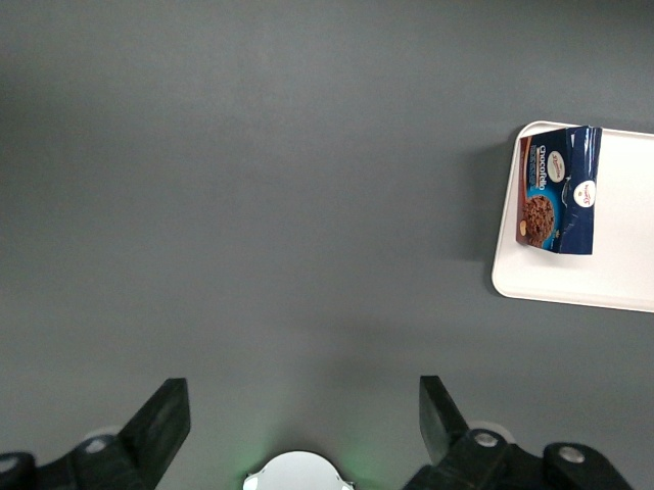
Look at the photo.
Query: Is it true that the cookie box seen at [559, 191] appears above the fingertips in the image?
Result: yes
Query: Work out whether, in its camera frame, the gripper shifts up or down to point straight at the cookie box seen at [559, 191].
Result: up
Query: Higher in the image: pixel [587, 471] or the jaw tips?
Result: the jaw tips
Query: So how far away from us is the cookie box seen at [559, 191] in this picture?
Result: around 45 cm
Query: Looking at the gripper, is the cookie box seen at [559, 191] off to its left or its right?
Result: right
